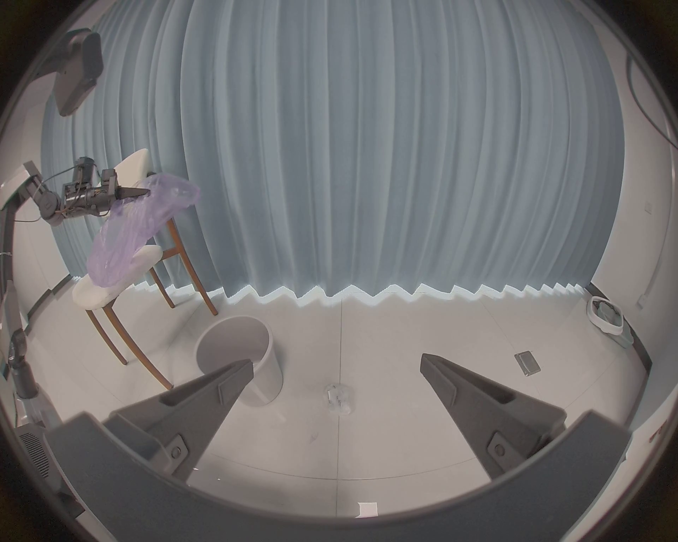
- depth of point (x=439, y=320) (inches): 27.6
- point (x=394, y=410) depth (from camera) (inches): 17.9
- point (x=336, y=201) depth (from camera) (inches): 25.6
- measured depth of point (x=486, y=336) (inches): 23.5
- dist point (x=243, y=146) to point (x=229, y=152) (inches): 2.4
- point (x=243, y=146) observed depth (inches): 21.6
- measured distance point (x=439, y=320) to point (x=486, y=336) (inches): 8.4
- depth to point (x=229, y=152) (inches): 20.7
